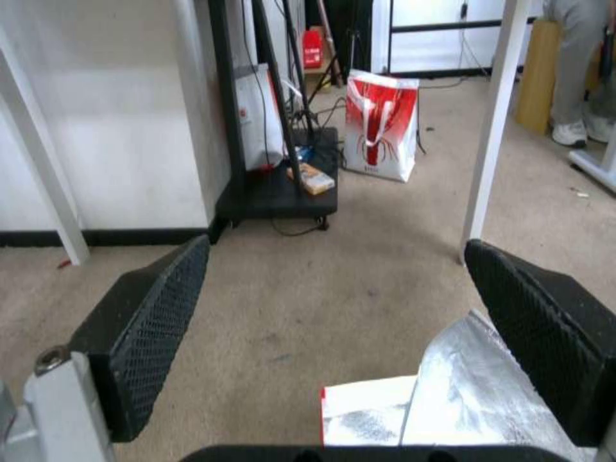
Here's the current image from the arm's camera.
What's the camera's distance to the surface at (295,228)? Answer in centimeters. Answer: The distance from the camera to the surface at (295,228) is 107.9 centimetres.
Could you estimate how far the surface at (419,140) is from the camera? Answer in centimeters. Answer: The distance between the lens and the surface at (419,140) is 160.9 centimetres.
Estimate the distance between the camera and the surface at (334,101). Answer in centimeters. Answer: The surface at (334,101) appears at a camera distance of 221.0 centimetres.
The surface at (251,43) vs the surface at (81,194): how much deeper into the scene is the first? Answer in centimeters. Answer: The distance from the camera to the surface at (251,43) minus the distance to the surface at (81,194) comes out to 22.0 centimetres.
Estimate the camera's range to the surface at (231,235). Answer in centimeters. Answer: The depth of the surface at (231,235) is 106.7 centimetres.
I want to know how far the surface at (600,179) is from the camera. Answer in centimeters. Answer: Measured from the camera, the surface at (600,179) is 116.0 centimetres away.
